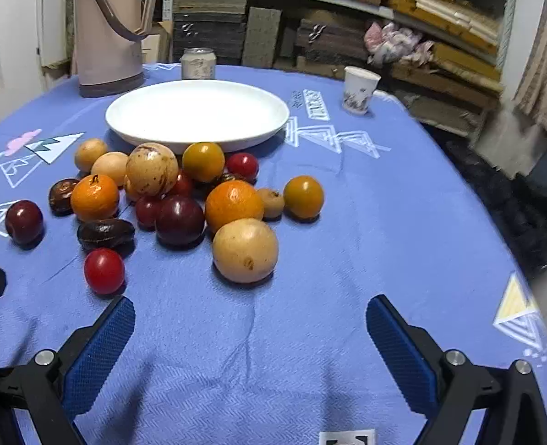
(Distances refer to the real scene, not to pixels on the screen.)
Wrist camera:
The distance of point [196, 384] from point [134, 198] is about 6.6in.
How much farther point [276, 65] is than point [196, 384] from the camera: 48.1in.
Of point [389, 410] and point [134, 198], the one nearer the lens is point [389, 410].
